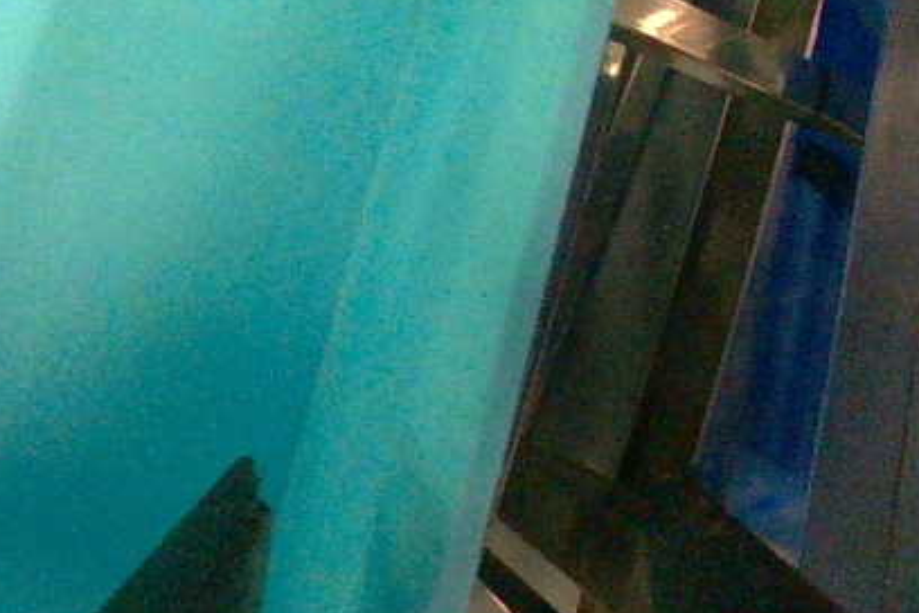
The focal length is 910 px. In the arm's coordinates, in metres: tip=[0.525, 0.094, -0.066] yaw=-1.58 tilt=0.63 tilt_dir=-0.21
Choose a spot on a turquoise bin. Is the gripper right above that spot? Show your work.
Turquoise bin: at (118, 75)
Spot straight below the gripper: (461, 482)
Offset right in the picture ~ -0.051 m
Offset up in the picture ~ 0.068 m
Picture right, in the arm's axes = (cos(yaw), sin(yaw)) = (cos(-1.58), sin(-1.58)) = (-0.009, -1.000)
Picture up, in the arm's axes = (-sin(yaw), cos(yaw)) = (1.000, -0.009)
Move = offset right * picture right + offset up * picture up = -0.051 * (-0.009, -1.000) + 0.068 * (1.000, -0.009) = (0.068, 0.050) m
Goal = tip + move = (0.525, 0.094) + (0.068, 0.050) = (0.593, 0.144) m
Distance to move = sqrt(0.068**2 + 0.050**2) = 0.084 m
Lined up (within 0.02 m)? 0.084 >= 0.02, so no
